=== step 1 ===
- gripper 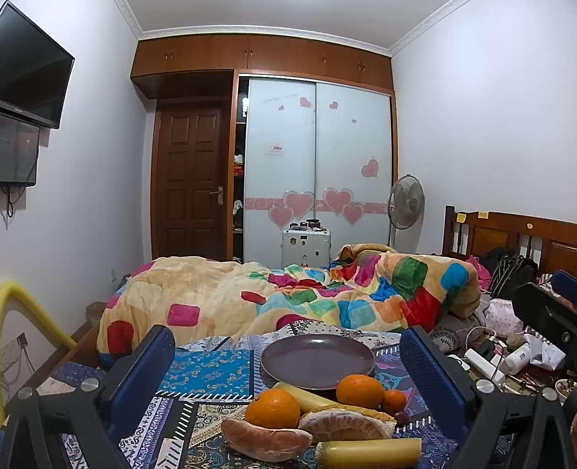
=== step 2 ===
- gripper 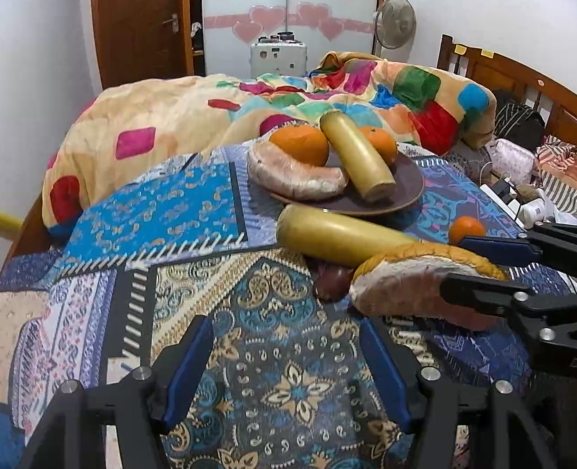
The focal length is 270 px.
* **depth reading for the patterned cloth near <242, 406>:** 12 cm
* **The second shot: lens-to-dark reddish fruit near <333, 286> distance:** 18 cm
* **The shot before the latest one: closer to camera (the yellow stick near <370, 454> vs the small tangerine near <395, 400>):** the yellow stick
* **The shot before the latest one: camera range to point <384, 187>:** 242 cm
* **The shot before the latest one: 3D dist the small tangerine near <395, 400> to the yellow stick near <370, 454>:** 11 cm
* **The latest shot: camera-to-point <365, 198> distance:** 24 cm
